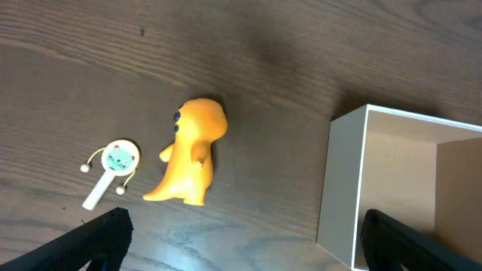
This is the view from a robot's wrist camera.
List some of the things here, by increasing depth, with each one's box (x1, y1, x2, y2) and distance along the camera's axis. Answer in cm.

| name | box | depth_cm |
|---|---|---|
| orange dinosaur toy | [143, 99, 227, 206] | 30.6 |
| white rattle drum | [81, 140, 140, 210] | 34.0 |
| white box | [317, 105, 482, 270] | 38.3 |

